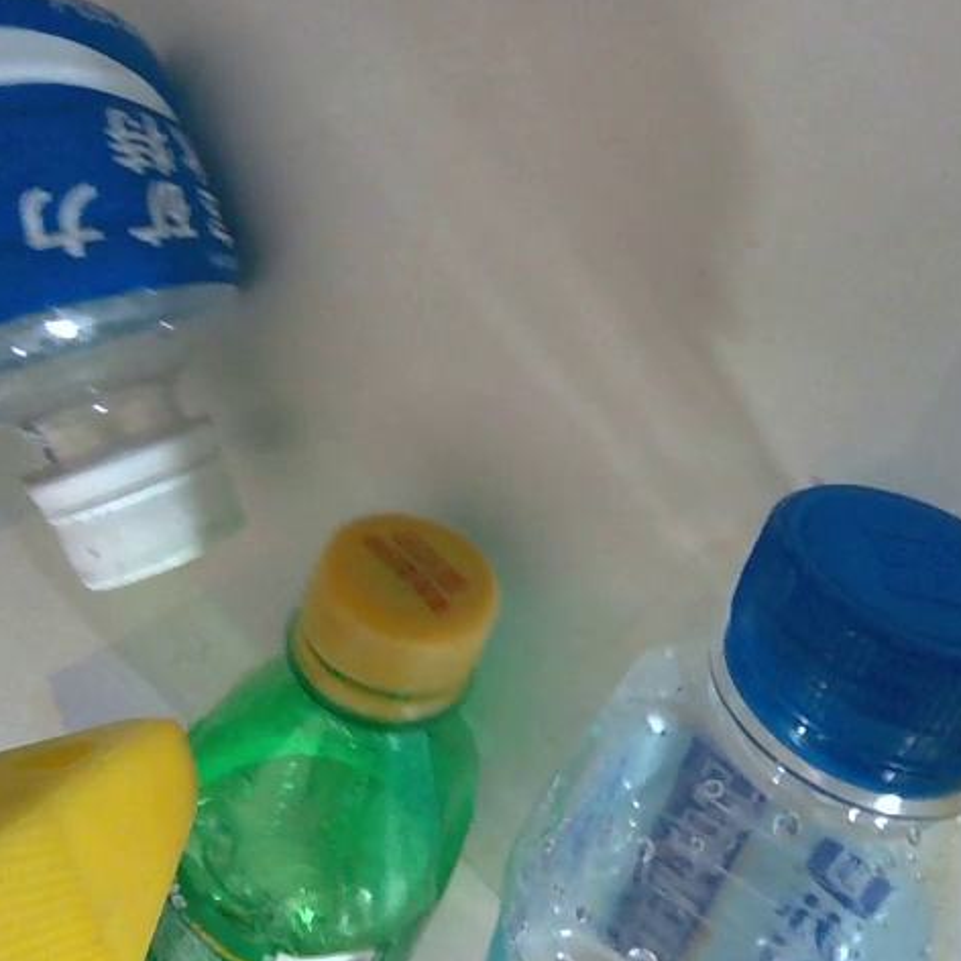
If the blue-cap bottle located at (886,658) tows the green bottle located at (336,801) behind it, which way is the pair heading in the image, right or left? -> Right
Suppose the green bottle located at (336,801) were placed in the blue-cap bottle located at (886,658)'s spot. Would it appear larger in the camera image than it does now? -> Yes
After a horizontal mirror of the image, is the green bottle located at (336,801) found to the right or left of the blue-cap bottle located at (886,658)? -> Right
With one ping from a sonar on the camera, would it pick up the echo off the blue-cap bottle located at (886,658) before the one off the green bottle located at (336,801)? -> Yes
